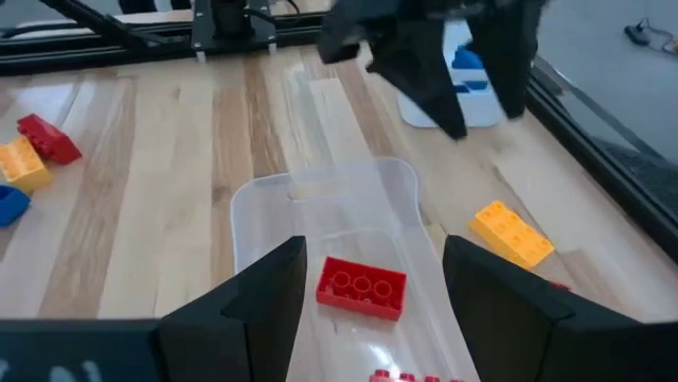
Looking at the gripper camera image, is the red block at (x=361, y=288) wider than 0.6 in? Yep.
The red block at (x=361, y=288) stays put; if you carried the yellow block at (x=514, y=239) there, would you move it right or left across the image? left
